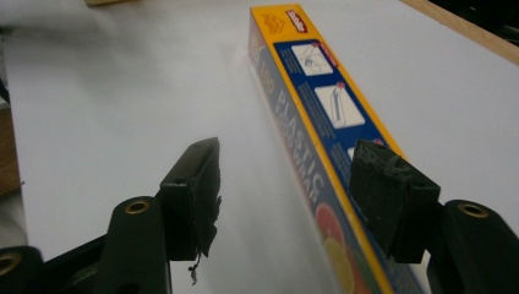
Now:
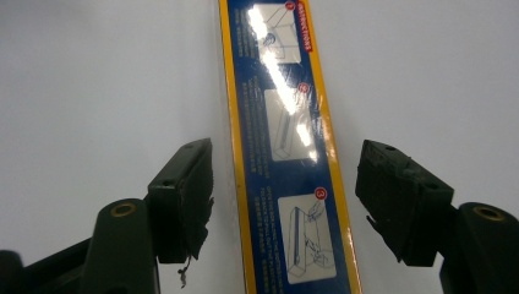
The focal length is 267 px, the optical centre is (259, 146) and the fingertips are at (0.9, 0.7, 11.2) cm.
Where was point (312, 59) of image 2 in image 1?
[340, 70]
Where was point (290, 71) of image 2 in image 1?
[327, 77]
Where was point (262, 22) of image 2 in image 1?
[300, 54]
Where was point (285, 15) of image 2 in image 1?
[314, 49]
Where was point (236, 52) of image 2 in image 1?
[288, 71]
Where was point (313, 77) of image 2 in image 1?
[344, 78]
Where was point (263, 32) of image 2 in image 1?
[303, 59]
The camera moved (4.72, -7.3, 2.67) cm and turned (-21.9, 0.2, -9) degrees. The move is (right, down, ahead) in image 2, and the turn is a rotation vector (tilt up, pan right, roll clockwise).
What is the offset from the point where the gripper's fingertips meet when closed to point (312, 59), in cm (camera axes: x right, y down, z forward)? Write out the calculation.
Match in image 1: (340, 70)
Lens distortion: small
Without the rotation = (340, 70) rotated by (21.9, -0.2, 9) degrees = (378, -42)
Shift in y = -42 - 59 = -101 px
Pixels from centre = -42 - 146 = -188 px
Depth = (focal length * move down - pixels from centre * move ahead) / shift = (267 * (-7.3) - (-188) * 2.67) / (-101) = (-1949.1 - (-501.96)) / (-101) = -1447.14 / (-101) = 14.3 cm
Right of the camera = (x - centre x) * depth / focal length = (312 - 259) * 14.3 / 267 = 2.8 cm
Down from the camera = (y - centre y) * depth / focal length = (59 - 146) * 14.3 / 267 = -4.7 cm
Offset = (right, down, depth) - fingertips = (2.8, -4.7, 14.3) - (0.9, 0.7, 11.2) = (1.9, -5.4, 3.1) cm
Between the fingers? no
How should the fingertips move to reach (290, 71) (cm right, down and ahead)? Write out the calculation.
Match in image 1: (327, 77)
Lens distortion: small
Without the rotation = (327, 77) rotated by (21.9, -0.2, 9) degrees = (360, -35)
Shift in y = -35 - 71 = -106 px
Pixels from centre = -35 - 146 = -181 px
Depth = (focal length * move down - pixels from centre * move ahead) / shift = (267 * (-7.3) - (-181) * 2.67) / (-106) = (-1949.1 - (-483.27)) / (-106) = -1465.83 / (-106) = 13.8 cm
Right of the camera = (x - centre x) * depth / focal length = (290 - 259) * 13.8 / 267 = 1.6 cm
Down from the camera = (y - centre y) * depth / focal length = (71 - 146) * 13.8 / 267 = -3.9 cm
Offset = (right, down, depth) - fingertips = (1.6, -3.9, 13.8) - (0.9, 0.7, 11.2) = (0.7, -4.6, 2.6) cm
Between the fingers? no
